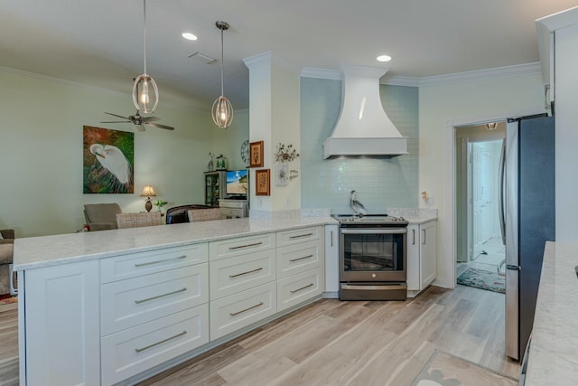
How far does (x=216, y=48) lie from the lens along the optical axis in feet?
10.5

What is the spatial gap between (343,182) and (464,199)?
8.17ft

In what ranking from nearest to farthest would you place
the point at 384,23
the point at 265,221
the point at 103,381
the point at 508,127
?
the point at 103,381, the point at 508,127, the point at 384,23, the point at 265,221

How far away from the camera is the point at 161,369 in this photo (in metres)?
2.03

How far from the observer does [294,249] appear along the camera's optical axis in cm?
294

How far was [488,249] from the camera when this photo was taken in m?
6.04

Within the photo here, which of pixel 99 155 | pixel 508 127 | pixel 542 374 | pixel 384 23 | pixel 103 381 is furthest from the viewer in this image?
pixel 99 155

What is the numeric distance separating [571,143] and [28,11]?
431cm

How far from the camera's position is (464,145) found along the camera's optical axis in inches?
192

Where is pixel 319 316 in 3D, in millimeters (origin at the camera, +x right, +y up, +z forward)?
(307, -1254, 2891)

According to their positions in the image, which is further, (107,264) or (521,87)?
(521,87)

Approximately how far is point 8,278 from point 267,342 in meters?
3.05

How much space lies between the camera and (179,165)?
627cm

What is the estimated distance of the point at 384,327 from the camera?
2.66 metres

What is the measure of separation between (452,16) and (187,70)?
10.4 ft

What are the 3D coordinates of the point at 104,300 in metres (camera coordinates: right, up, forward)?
(-1.10, -0.64, 1.70)

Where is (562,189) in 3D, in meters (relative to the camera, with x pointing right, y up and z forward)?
(1.66, 0.02, 1.73)

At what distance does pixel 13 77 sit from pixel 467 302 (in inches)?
271

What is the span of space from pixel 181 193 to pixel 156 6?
14.4ft

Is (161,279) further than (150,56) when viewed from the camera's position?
No

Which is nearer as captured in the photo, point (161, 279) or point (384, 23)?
point (161, 279)

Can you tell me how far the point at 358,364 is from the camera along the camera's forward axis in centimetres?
211

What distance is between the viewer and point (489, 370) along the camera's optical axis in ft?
6.47
